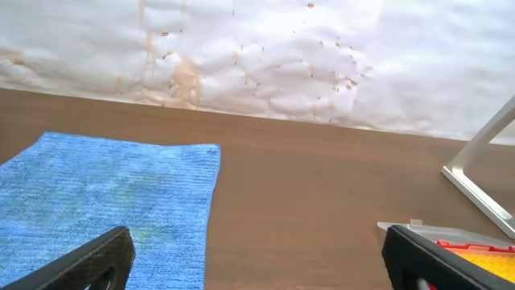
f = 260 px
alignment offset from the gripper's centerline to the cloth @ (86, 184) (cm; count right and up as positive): -24, -13
